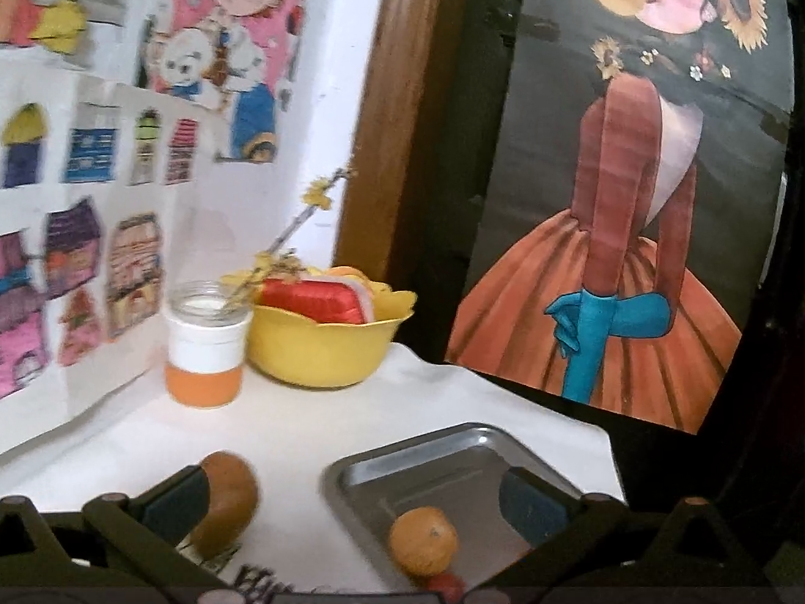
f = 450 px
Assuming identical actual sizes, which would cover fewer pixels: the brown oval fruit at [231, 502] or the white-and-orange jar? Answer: the white-and-orange jar
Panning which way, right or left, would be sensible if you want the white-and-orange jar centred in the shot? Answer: left
